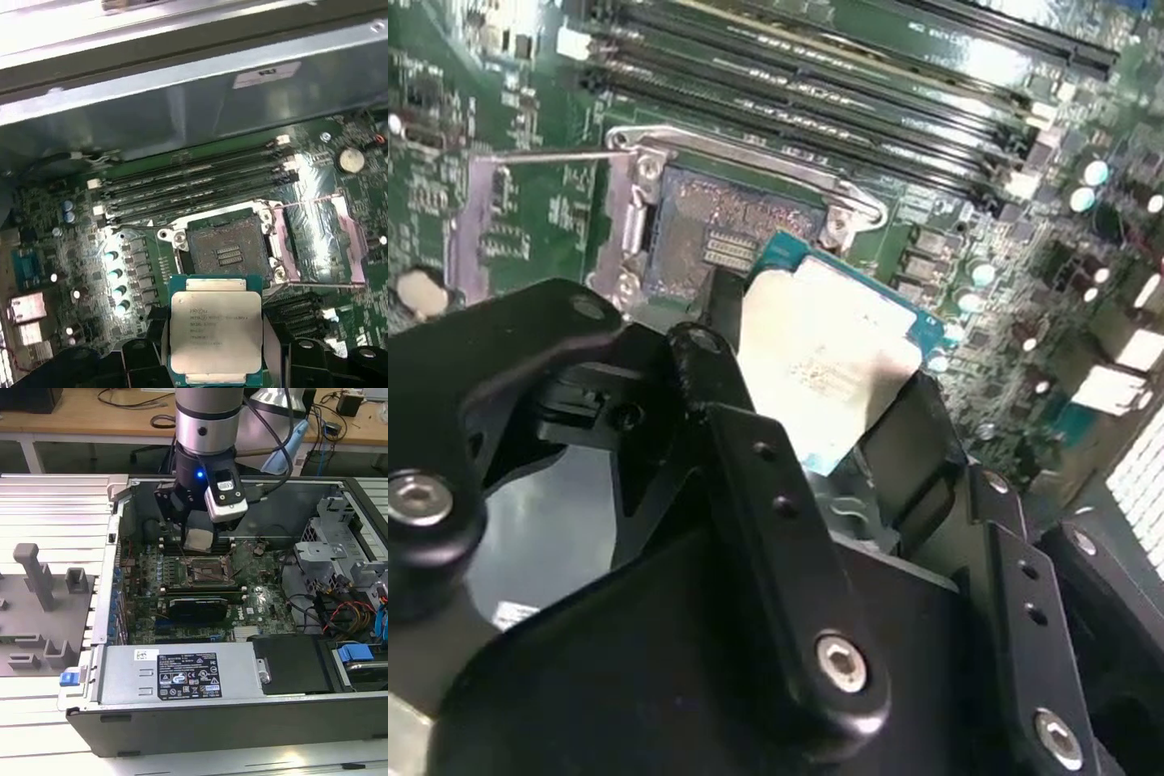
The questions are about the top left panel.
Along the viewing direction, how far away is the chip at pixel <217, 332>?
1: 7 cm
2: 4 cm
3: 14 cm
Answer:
3
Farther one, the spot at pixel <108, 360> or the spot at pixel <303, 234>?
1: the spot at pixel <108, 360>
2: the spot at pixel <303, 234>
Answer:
2
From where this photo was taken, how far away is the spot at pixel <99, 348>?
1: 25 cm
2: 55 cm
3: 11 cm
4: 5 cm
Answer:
1
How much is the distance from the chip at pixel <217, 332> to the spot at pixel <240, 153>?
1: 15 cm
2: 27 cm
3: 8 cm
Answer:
1
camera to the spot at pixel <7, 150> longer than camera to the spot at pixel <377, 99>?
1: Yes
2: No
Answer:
2
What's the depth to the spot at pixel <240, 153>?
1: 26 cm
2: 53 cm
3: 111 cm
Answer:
1
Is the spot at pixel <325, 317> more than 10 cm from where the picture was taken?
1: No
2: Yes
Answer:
2
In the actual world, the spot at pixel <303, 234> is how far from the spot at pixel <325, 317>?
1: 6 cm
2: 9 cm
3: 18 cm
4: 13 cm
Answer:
1
